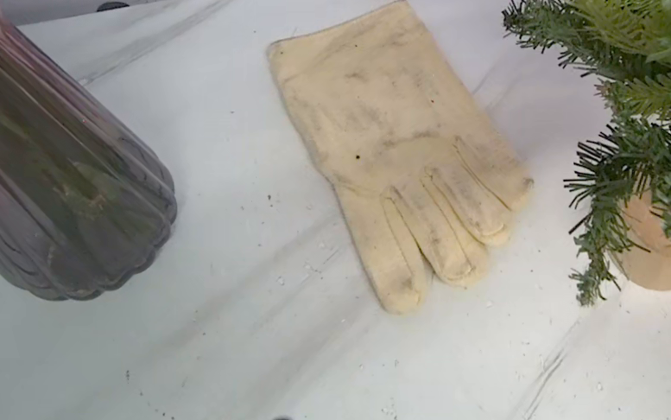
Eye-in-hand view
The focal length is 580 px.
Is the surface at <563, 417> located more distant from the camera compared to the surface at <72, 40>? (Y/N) N
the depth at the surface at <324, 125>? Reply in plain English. Roughly 46.3 cm.
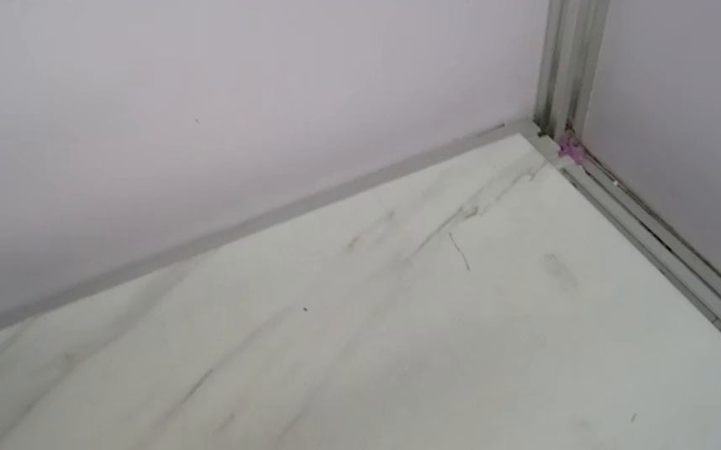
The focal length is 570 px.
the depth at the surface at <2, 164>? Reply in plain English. Roughly 38.4 cm.
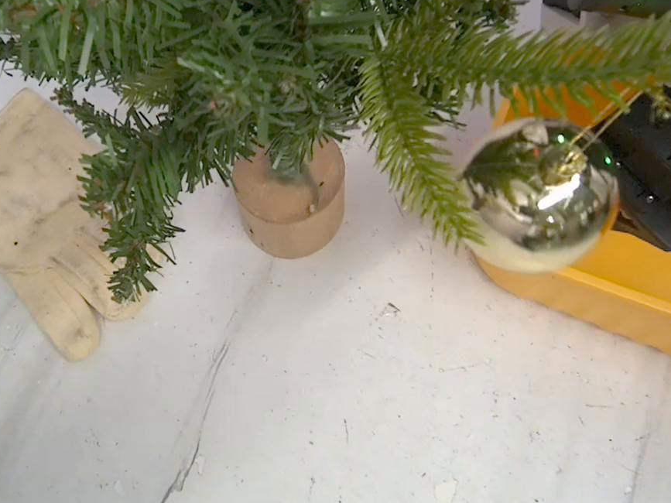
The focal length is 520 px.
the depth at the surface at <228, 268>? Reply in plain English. Roughly 38.3 cm.
